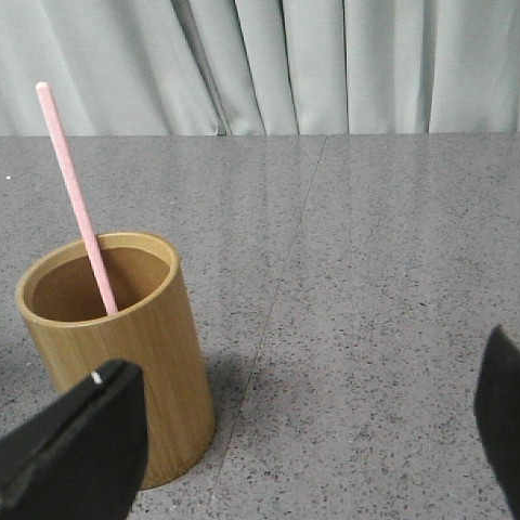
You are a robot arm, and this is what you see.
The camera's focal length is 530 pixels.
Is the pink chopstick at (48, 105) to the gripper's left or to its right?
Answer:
left
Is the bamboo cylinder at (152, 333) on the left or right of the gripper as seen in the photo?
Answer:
left
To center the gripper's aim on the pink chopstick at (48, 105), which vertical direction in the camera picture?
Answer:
up
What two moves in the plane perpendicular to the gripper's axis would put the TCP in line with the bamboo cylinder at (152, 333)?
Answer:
left by 75 millimetres, down by 61 millimetres
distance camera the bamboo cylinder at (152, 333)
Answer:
~264 millimetres
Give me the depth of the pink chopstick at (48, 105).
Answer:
~292 millimetres
